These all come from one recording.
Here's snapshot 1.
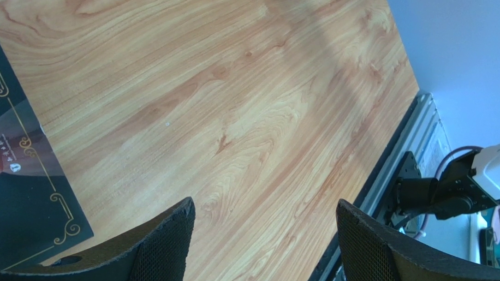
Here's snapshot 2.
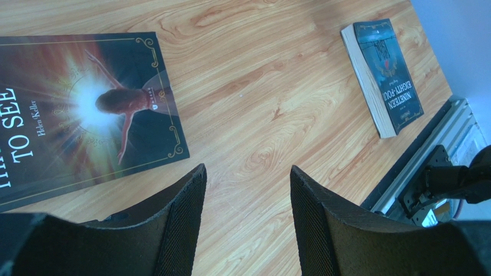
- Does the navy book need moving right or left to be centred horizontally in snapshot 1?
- right
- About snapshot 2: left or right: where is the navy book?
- left
